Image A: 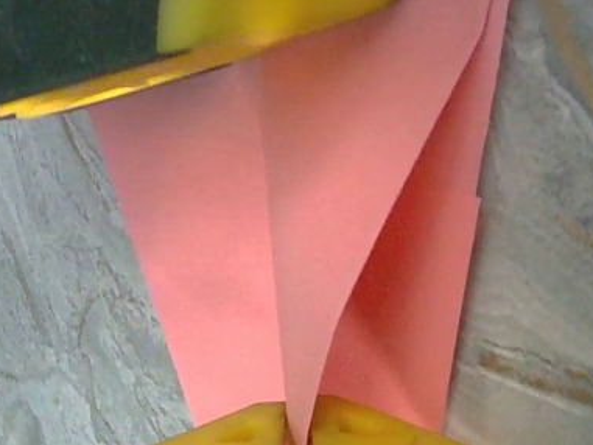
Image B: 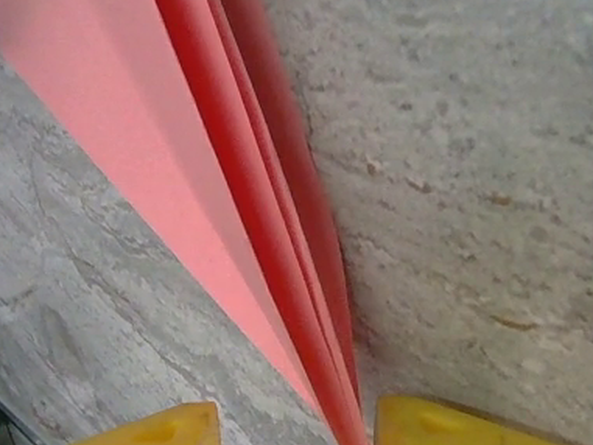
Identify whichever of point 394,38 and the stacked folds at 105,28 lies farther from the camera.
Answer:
stacked folds at 105,28
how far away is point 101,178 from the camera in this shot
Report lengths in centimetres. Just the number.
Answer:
14.3
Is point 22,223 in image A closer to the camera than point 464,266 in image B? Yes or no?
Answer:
no
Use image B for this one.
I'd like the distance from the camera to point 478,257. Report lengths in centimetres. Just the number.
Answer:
7.8
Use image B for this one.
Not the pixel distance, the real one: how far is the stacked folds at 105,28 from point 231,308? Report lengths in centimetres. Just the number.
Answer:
5.9
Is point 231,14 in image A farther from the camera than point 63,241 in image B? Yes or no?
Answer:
no
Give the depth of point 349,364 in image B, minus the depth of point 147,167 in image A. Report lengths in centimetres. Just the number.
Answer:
-4.0
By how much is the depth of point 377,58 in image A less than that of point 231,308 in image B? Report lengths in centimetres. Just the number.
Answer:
3.0
